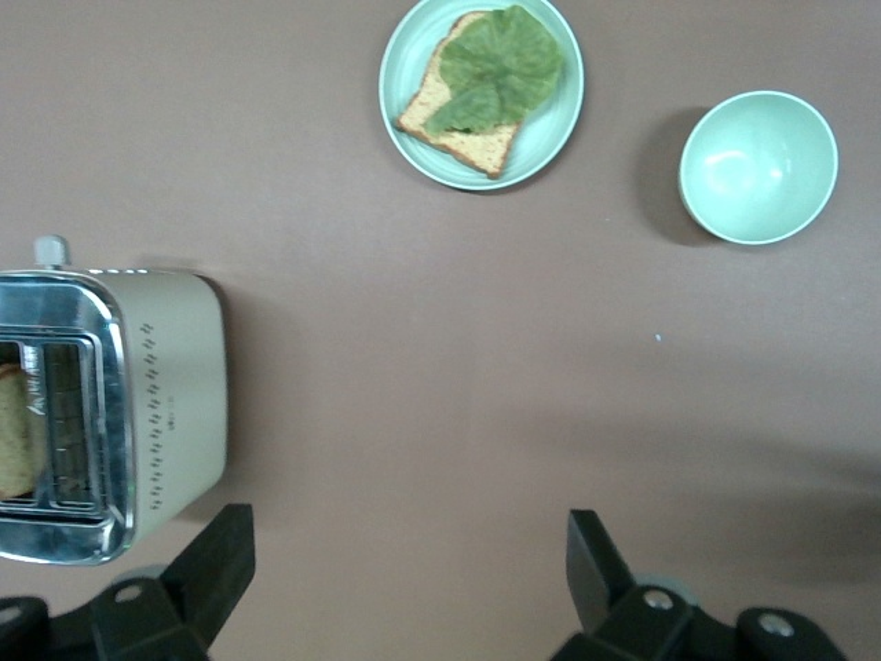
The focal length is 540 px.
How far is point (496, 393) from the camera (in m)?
0.576
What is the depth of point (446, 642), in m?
0.619
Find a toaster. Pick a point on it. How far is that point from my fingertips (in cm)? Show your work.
Where the fingertips would meet: pixel (411, 538), depth: about 16.4 cm
Toaster: pixel (114, 357), depth: about 42.7 cm
Forward = object depth - fingertip depth = 42.7 - 16.4 = 26.3 cm
Right of the fingertips: about -25.5 cm
Down from the fingertips: about -4.5 cm
Total distance = sqrt(forward^2 + right^2 + down^2) = sqrt(26.3^2 + (-25.5)^2 + (-4.5)^2) = 36.9 cm
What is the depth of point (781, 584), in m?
0.573
